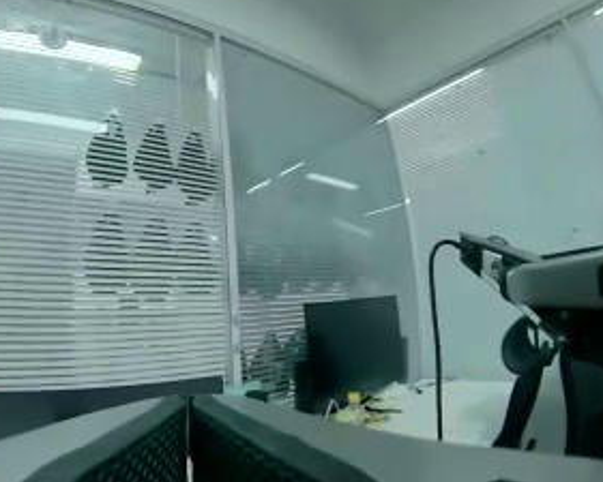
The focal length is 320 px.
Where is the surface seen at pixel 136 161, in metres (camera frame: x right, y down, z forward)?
(-0.510, -0.261, 0.917)

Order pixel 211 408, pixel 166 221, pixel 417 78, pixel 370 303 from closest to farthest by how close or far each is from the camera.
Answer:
1. pixel 211 408
2. pixel 166 221
3. pixel 370 303
4. pixel 417 78

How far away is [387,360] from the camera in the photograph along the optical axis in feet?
4.42

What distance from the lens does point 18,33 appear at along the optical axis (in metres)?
0.66

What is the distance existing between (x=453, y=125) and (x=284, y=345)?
150.7cm

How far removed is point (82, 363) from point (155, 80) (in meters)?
0.99

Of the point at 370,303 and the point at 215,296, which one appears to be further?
the point at 370,303

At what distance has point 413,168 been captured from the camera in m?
1.98

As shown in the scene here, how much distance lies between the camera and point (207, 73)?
1177mm

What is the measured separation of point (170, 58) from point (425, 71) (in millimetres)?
1504

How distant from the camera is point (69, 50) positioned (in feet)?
2.57

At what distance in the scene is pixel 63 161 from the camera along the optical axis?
0.74 meters

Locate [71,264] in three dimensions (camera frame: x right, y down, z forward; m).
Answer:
(-0.611, 0.068, 0.723)

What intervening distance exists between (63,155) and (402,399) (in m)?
1.59

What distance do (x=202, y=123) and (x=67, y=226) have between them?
2.074ft

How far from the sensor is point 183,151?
104.9cm

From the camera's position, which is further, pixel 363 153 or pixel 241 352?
pixel 363 153

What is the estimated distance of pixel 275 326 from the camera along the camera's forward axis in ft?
3.82

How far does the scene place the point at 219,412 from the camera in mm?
93

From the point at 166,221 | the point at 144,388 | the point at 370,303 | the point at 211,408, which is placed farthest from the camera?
the point at 370,303

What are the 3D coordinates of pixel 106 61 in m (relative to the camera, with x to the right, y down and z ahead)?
(-0.619, -0.637, 0.876)

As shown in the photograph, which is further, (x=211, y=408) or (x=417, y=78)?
(x=417, y=78)

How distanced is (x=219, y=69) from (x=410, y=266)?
4.737 feet
